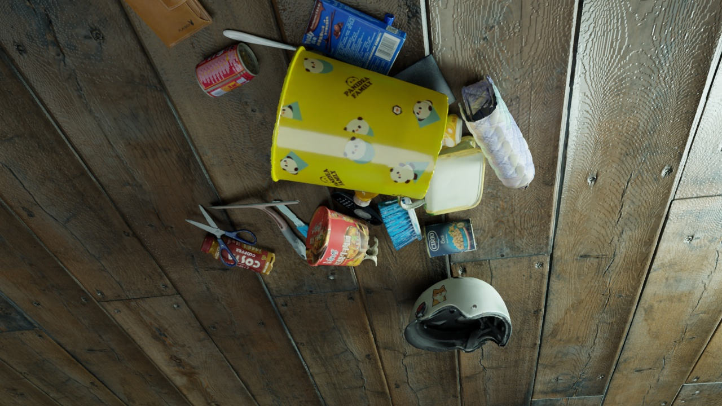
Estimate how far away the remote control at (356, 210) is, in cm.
116.0
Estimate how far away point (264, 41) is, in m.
0.890
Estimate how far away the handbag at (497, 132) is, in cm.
95.2
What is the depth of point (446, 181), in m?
1.026
